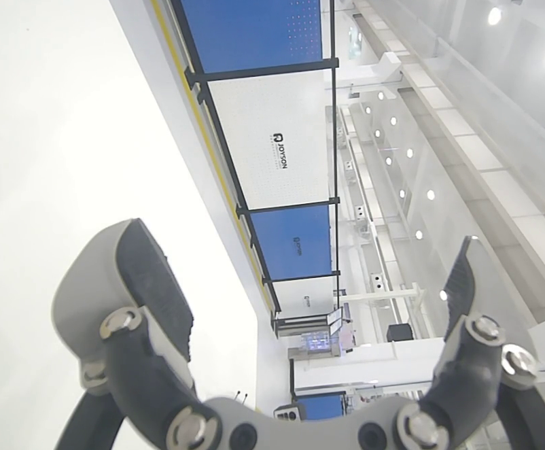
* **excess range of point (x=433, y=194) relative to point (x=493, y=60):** 1.21 m
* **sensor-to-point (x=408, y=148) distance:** 5.25 m
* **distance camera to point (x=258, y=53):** 1.54 m
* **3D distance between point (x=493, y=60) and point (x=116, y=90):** 4.74 m
